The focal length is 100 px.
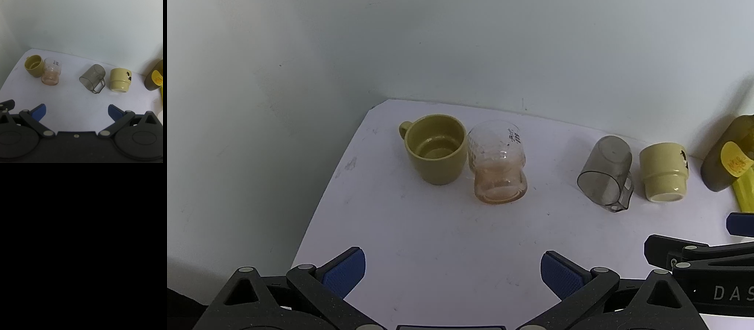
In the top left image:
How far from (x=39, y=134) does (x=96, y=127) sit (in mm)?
300

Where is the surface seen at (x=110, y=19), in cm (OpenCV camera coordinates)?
(9.5, -20.0, 25.4)

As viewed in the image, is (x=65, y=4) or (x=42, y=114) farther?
(x=65, y=4)

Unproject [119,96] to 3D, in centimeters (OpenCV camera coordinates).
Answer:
(15.5, 6.3, 36.3)

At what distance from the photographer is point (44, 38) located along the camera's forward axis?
1.378 ft

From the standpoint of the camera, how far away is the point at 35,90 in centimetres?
38.0

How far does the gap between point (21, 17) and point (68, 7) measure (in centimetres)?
25.5

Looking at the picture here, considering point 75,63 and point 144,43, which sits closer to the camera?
point 144,43

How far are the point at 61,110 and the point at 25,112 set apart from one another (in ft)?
0.908

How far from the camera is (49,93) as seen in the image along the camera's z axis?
0.373m

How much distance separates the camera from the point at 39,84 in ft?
1.288

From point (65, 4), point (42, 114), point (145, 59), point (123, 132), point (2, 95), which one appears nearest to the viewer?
point (123, 132)

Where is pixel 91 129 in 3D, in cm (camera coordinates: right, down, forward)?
(3.5, 16.9, 30.7)

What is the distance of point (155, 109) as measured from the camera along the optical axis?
0.325 meters

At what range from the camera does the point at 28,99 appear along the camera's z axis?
0.360 metres

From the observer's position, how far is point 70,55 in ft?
1.543

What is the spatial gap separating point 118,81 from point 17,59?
82.2 cm

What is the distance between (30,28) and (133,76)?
21.92 inches

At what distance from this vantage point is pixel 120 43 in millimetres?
322

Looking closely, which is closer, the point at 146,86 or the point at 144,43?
the point at 144,43

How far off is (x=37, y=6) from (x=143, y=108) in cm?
59.8

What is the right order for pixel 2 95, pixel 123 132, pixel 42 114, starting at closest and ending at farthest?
pixel 123 132 → pixel 42 114 → pixel 2 95

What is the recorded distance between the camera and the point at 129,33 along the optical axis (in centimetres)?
27.0
